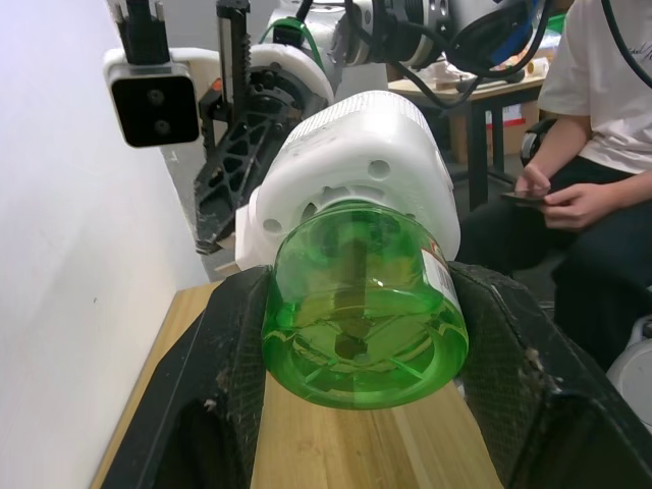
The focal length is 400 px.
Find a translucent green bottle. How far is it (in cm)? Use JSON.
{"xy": [365, 330], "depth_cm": 7.8}
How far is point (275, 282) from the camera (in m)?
0.087
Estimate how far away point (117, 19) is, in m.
0.170
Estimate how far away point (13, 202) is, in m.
0.273
